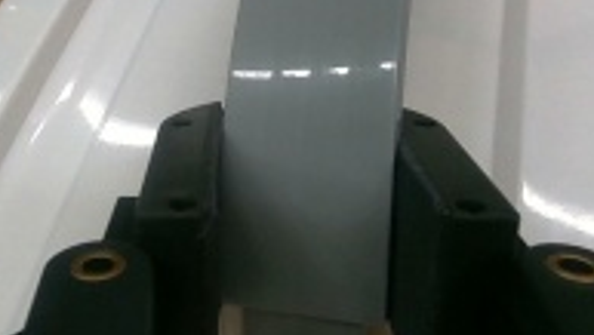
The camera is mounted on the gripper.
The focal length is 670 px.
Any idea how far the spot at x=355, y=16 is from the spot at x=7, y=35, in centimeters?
It comes to 8.7 centimeters.
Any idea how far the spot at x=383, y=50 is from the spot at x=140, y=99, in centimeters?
It comes to 5.9 centimeters.
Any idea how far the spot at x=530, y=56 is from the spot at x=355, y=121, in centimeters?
It comes to 7.0 centimeters.
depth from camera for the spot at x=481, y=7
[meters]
The spot at x=481, y=7 sits about 0.158 meters away.
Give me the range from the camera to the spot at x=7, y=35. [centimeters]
Estimated at 14.2 centimeters.
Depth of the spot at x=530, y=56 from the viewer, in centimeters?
Around 14.5 centimeters.
